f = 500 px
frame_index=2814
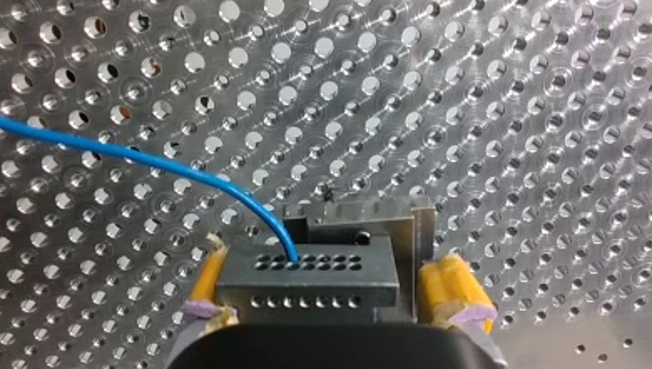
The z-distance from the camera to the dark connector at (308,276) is 0.115 m.
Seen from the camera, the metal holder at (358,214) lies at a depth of 0.129 m.
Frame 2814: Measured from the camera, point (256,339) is 0.085 m away.
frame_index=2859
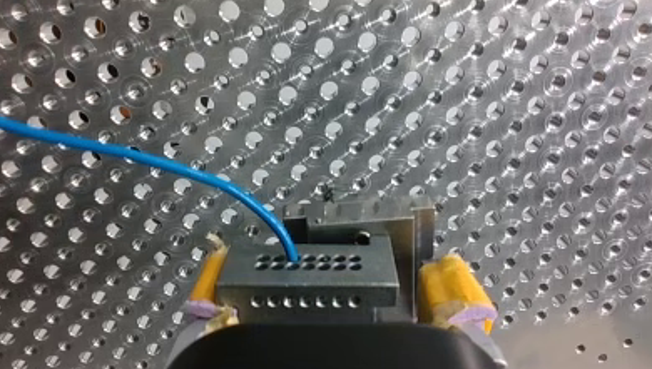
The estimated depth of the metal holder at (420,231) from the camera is 0.131 m.
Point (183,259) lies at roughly 0.276 m from the camera.
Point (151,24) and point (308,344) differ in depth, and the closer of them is point (308,344).
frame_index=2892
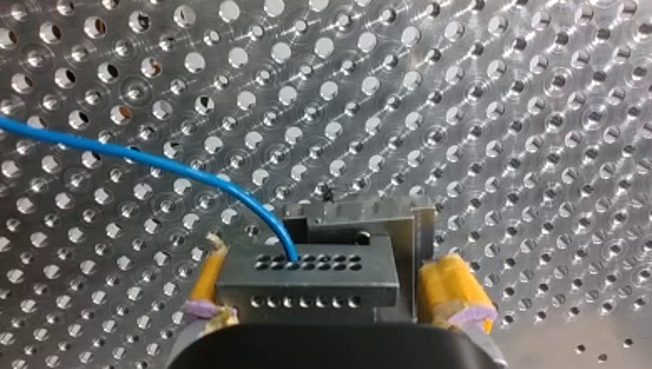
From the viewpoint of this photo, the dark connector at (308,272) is 0.116 m away.
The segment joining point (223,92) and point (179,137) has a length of 0.032 m.
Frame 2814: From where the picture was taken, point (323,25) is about 0.232 m away.
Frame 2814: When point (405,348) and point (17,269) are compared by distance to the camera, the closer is point (405,348).
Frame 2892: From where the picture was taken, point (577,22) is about 0.236 m away.
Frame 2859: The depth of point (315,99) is 0.244 m.
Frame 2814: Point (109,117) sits 0.243 m from the camera.
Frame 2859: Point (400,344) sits 0.083 m from the camera.
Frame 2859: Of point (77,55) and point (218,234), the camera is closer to point (77,55).
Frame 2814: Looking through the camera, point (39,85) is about 0.236 m away.
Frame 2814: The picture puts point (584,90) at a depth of 0.249 m.
